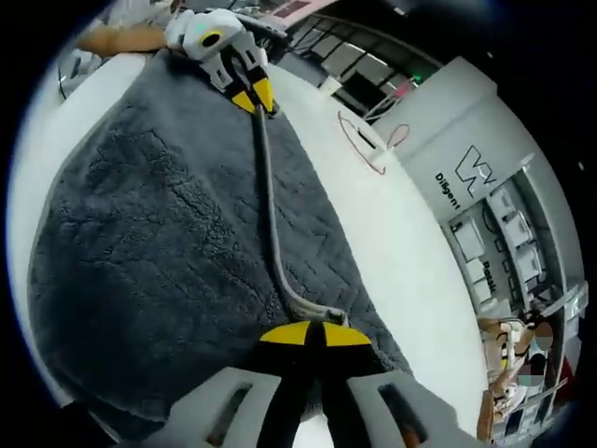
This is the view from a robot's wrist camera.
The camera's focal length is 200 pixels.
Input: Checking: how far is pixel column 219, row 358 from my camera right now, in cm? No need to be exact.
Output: 8
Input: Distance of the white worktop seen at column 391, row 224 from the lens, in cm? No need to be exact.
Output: 32
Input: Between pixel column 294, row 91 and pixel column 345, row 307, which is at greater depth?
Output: pixel column 294, row 91
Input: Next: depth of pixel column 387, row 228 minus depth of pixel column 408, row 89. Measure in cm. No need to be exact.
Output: -159
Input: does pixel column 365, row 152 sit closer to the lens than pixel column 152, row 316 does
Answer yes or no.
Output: No.
